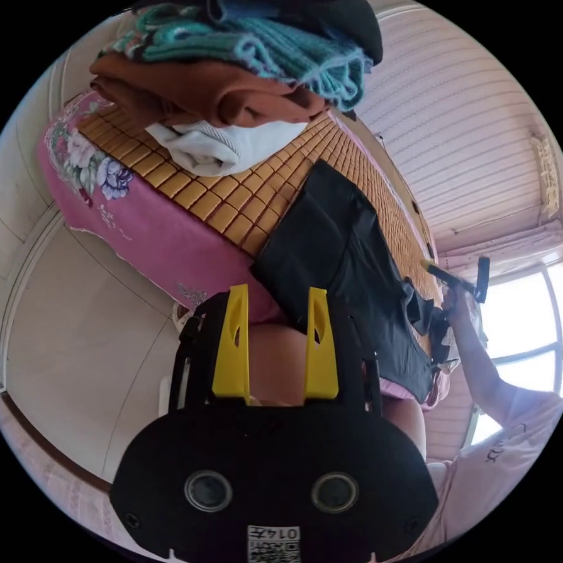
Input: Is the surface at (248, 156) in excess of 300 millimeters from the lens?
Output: No.
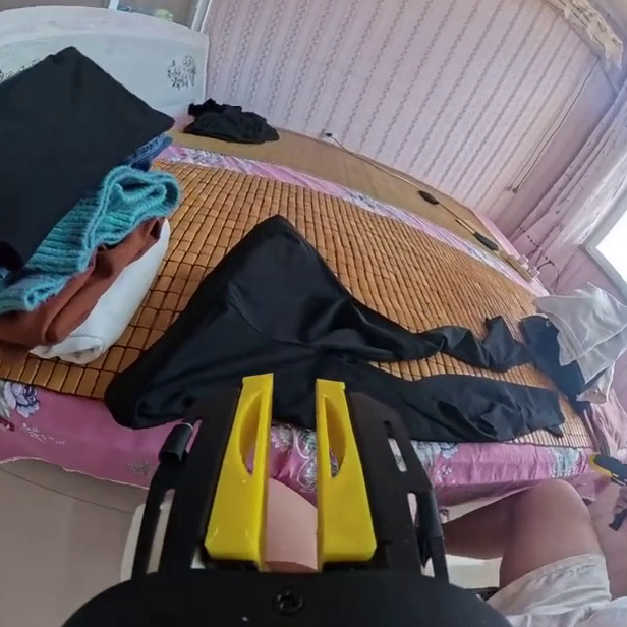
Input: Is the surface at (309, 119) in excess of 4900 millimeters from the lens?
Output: No.
